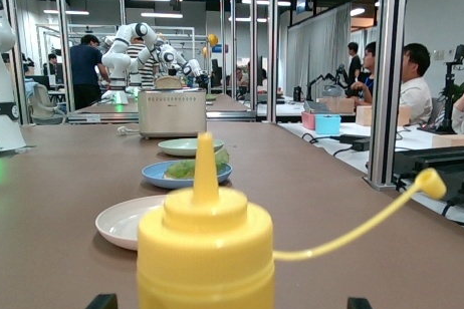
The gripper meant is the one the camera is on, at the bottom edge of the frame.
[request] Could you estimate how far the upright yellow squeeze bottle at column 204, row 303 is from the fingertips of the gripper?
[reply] roughly 1.6 centimetres
